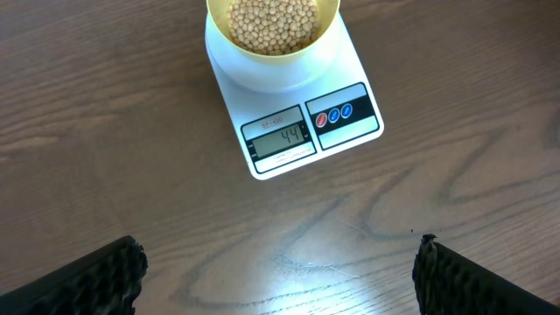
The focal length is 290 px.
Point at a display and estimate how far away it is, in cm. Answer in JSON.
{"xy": [286, 136], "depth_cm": 30.3}
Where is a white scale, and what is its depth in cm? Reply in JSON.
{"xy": [302, 105], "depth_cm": 30.3}
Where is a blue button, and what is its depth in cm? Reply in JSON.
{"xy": [346, 108], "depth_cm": 30.4}
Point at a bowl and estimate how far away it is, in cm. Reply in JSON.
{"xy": [216, 17], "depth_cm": 26.0}
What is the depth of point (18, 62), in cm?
33.4
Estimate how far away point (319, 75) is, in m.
0.30
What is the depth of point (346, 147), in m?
0.30
